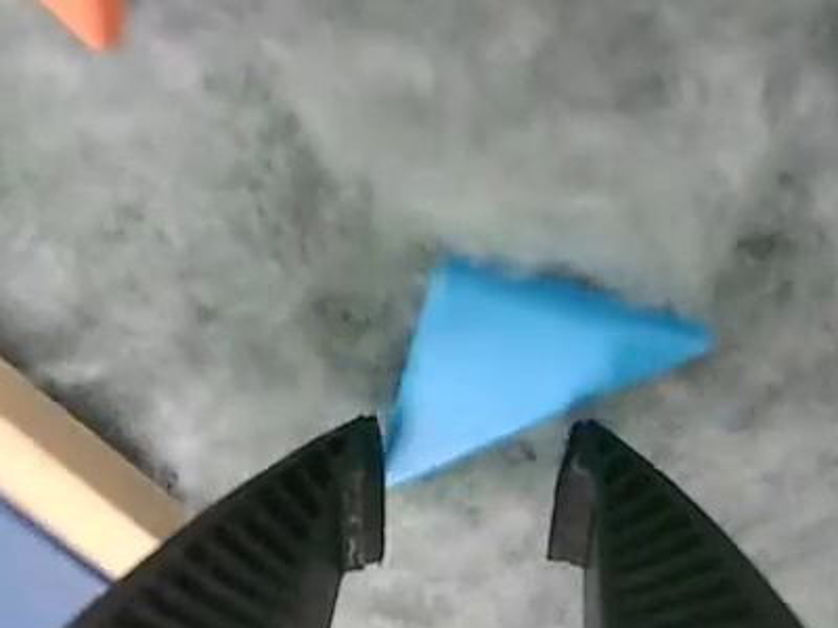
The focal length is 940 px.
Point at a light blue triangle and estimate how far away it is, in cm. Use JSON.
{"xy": [533, 356], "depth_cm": 11.4}
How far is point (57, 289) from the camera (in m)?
0.121
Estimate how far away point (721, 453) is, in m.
0.127
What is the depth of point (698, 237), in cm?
11.4
